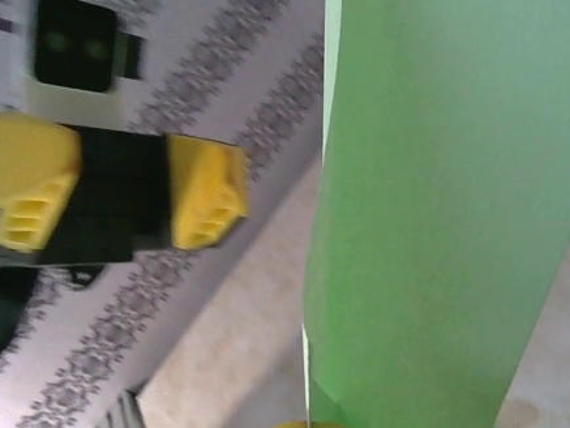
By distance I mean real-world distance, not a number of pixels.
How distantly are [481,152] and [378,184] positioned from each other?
18 mm

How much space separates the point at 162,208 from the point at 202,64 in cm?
55.5

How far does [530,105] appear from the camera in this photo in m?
0.085

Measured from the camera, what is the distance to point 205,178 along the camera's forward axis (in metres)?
0.231

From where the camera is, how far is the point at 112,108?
27.2 centimetres

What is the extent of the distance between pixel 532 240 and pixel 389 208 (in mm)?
28

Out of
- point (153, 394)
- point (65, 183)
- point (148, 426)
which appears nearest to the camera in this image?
point (65, 183)

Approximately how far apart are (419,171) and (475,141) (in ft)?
0.034

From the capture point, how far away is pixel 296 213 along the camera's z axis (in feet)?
2.407

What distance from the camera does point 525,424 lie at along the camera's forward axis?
0.303m

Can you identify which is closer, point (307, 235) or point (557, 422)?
point (557, 422)

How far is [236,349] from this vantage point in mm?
622

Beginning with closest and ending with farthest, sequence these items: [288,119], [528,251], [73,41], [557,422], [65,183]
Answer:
[528,251], [65,183], [73,41], [557,422], [288,119]

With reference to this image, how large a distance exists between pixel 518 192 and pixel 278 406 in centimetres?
45.2

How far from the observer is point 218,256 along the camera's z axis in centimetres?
82.7

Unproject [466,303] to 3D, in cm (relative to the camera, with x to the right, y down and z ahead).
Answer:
(3.5, 1.7, 9.7)

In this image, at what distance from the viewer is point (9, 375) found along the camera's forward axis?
729 millimetres

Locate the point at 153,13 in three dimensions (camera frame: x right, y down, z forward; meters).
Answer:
(-0.184, -0.279, 0.747)

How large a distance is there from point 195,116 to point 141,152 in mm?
533

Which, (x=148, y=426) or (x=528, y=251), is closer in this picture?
(x=528, y=251)

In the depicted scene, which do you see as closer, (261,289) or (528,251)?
(528,251)

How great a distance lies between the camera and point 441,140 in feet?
0.285

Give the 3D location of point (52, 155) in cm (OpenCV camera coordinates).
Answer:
(-8.0, -2.0, 18.1)
